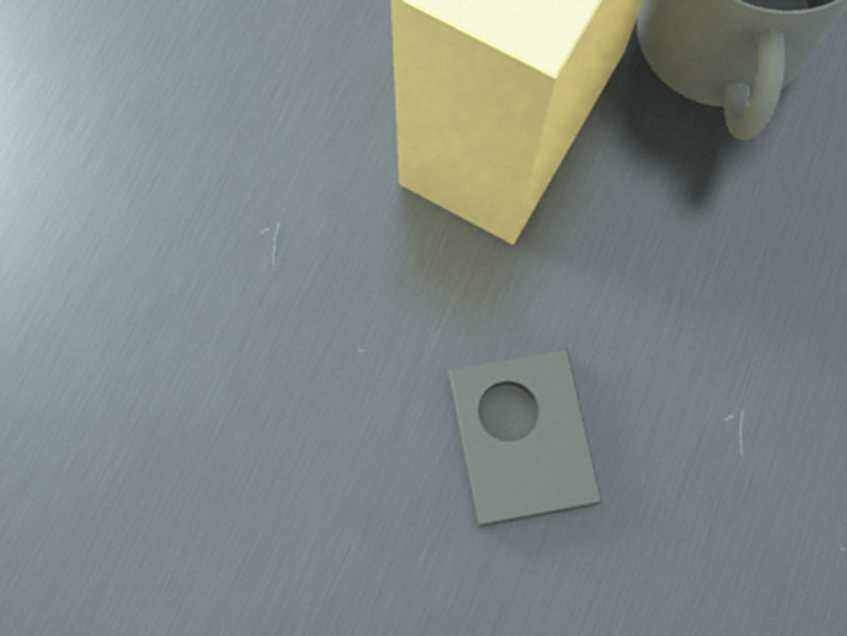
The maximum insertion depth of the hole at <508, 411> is 0.7 centimetres.
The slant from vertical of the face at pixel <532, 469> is 90°.
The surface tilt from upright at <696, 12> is 1°.
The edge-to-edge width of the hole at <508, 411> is 2.5 centimetres.
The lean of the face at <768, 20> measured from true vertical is 1°.
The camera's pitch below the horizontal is 75°.
